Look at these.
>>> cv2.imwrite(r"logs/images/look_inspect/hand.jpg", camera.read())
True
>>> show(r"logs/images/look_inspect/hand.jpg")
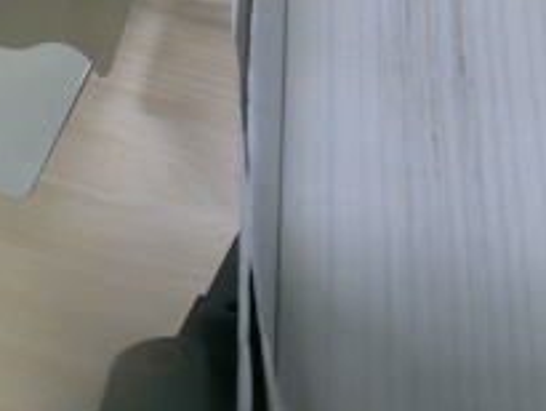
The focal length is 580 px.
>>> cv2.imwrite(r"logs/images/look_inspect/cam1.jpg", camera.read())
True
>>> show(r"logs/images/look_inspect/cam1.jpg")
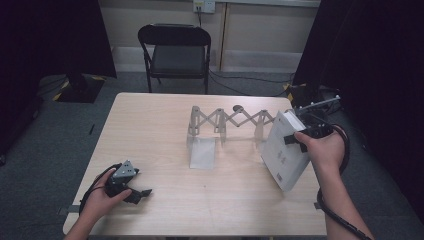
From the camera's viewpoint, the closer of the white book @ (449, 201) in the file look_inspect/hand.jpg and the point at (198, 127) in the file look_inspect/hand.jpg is the white book @ (449, 201) in the file look_inspect/hand.jpg.
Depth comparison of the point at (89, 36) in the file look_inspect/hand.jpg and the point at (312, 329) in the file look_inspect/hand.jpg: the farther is the point at (89, 36) in the file look_inspect/hand.jpg.
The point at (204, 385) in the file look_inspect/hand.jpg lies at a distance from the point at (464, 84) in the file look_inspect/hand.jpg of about 0.05 metres.
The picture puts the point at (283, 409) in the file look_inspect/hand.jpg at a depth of 0.07 metres.
